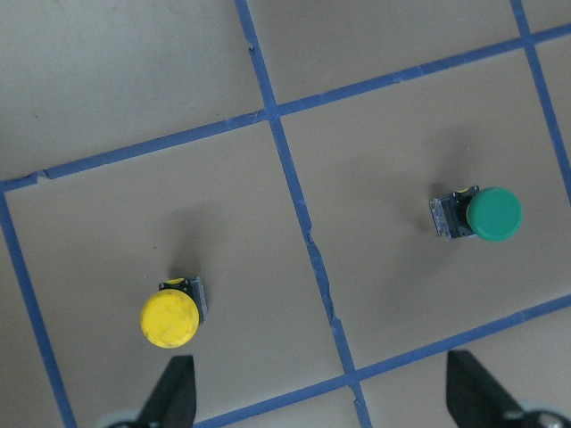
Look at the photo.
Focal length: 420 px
how much to nudge the hand left or right for the yellow cap
(Unit: cm) Around 9.1 centimeters to the left.
How far must the jaws travel forward to reach the level of the yellow cap in cm? 11.5 centimeters.
